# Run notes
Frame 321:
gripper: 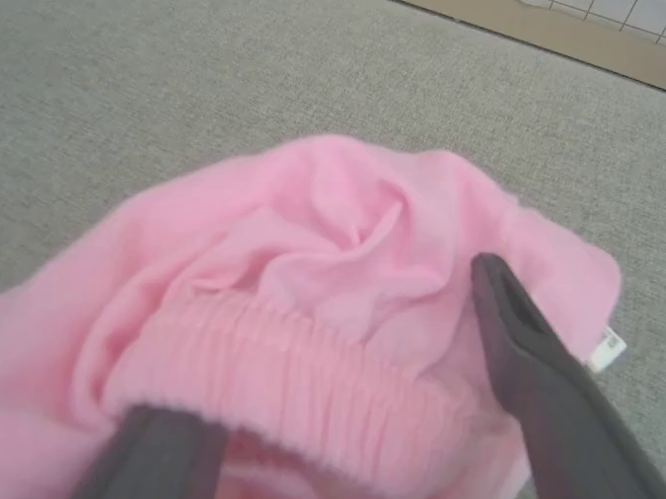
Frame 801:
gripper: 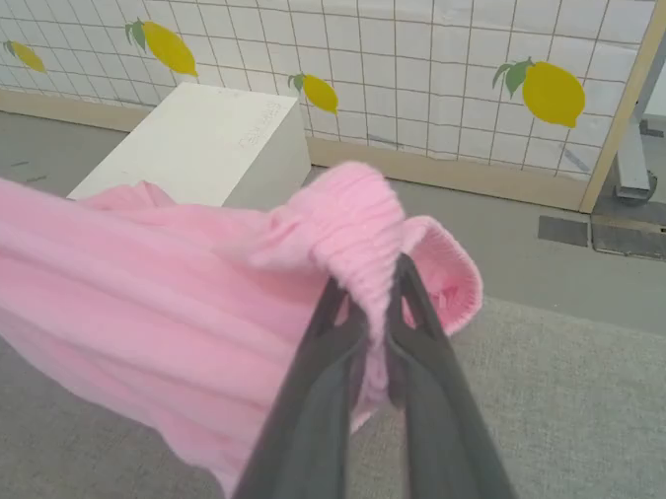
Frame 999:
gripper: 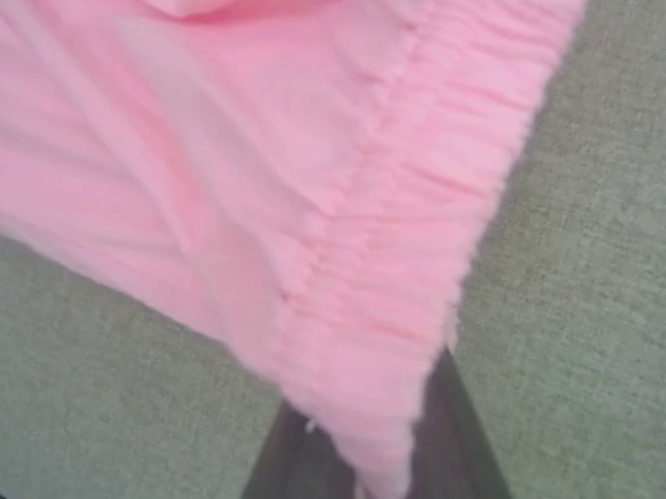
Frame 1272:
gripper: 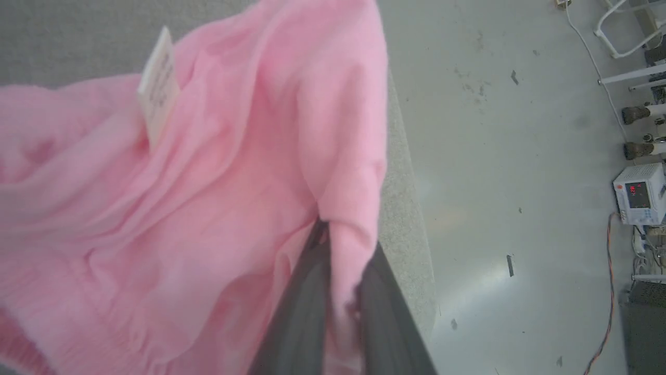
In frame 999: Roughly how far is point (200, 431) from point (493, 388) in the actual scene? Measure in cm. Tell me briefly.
Straight line: 8.7 cm.
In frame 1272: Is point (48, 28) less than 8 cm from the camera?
no
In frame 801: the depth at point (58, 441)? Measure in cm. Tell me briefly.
About 20.6 cm from the camera.
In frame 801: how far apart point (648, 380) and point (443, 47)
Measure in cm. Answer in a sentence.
The distance is about 47.2 cm.
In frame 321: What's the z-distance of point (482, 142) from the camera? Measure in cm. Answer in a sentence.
I'd say 16.4 cm.
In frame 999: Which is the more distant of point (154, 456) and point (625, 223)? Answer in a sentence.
The farther one is point (154, 456).
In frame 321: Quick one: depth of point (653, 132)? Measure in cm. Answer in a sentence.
The camera is 16.8 cm from point (653, 132).
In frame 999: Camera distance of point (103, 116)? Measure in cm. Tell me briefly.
Around 14.3 cm.
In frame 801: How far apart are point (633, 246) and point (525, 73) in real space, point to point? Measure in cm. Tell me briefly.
Best guess: 27.2 cm.
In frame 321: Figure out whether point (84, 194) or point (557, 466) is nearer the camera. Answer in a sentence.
The nearer one is point (557, 466).
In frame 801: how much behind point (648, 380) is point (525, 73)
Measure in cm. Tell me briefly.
35.1 cm behind.
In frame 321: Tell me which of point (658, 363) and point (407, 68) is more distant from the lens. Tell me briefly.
Farther: point (407, 68)
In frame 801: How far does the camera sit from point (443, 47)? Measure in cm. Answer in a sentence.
It's about 56.9 cm away.
